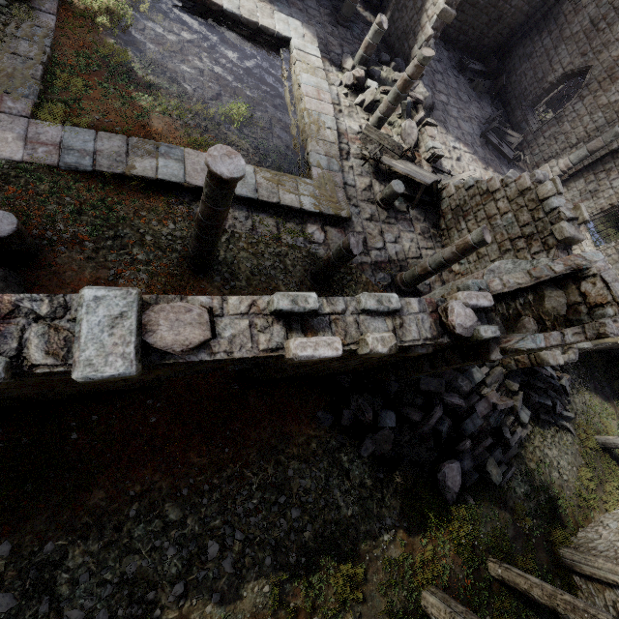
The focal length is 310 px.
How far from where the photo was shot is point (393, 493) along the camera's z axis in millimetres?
7855

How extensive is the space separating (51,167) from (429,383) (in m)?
10.8

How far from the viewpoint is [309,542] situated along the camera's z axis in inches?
258

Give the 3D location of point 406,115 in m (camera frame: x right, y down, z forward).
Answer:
(4.40, -8.77, 14.00)

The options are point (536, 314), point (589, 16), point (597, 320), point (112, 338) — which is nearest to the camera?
point (112, 338)

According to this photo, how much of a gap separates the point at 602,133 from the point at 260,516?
2242 cm

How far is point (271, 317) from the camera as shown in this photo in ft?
11.8

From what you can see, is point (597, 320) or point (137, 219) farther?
point (137, 219)

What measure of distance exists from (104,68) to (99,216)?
5095 millimetres

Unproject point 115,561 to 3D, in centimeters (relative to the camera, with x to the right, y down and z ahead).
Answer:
(-325, 422, 518)

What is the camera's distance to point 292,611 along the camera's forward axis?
5996 millimetres

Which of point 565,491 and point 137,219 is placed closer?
point 137,219

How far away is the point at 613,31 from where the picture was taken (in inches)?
606

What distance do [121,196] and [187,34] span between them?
7685mm

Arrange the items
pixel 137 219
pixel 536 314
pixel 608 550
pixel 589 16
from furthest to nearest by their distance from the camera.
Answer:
1. pixel 589 16
2. pixel 608 550
3. pixel 137 219
4. pixel 536 314

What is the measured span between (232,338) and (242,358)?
238 mm

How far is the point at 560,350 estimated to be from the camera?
9.61 m

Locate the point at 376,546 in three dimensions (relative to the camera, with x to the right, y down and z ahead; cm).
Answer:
(156, 549, 716)

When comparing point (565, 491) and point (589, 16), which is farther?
point (589, 16)

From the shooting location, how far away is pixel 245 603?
5.73 m

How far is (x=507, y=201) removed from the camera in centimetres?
1050

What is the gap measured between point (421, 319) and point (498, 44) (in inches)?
996

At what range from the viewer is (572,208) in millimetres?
9211
